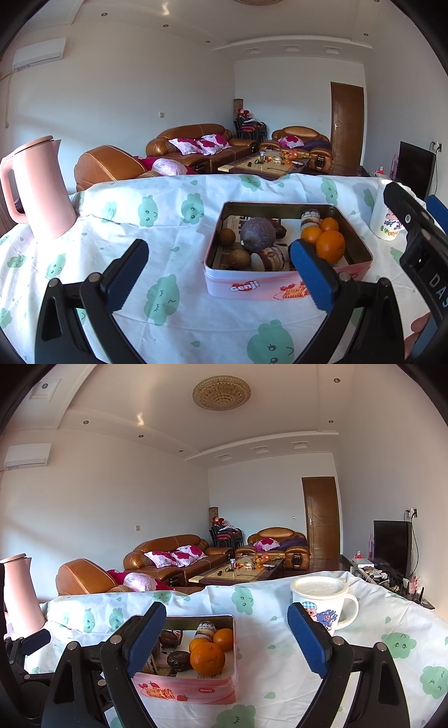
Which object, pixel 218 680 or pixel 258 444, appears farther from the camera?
pixel 258 444

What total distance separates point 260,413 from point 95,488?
2974 mm

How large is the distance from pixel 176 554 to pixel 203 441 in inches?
98.78

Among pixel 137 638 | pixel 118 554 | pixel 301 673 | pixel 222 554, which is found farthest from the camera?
pixel 222 554

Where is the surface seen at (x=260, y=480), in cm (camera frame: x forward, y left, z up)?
(417.8, -91.8, 202.9)

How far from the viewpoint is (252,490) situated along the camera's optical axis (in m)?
4.310

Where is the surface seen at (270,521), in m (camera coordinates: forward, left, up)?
(4.265, -1.144, 0.911)

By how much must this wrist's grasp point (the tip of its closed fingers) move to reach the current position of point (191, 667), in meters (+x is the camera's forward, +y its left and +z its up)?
(0.068, 0.049, -0.115)

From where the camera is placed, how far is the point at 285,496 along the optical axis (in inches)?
158.45

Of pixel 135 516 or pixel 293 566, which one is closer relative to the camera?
pixel 135 516

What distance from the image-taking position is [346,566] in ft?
10.172

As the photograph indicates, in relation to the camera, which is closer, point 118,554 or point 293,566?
point 118,554

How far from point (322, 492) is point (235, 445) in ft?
7.922

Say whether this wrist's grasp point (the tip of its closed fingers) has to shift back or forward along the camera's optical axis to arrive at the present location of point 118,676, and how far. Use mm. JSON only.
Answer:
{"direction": "back", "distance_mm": 83}

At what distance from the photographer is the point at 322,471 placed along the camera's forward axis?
11.533ft

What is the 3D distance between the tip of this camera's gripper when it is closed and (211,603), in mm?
219

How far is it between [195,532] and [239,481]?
1867 mm

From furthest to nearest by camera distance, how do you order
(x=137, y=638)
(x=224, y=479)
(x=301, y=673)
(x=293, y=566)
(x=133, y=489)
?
(x=224, y=479), (x=293, y=566), (x=133, y=489), (x=301, y=673), (x=137, y=638)

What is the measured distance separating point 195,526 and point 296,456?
324.2cm

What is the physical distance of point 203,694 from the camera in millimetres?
143

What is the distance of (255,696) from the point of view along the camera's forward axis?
15.2cm

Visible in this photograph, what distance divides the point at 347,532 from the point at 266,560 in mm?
2604

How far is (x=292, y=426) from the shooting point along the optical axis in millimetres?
2499

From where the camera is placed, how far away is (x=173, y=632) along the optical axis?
0.297 meters

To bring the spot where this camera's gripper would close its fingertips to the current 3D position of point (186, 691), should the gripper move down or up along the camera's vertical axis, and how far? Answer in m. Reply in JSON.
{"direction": "down", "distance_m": 0.112}

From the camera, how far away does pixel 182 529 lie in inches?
149.28

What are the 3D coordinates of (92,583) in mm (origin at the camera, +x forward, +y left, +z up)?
(969, 975, -197)
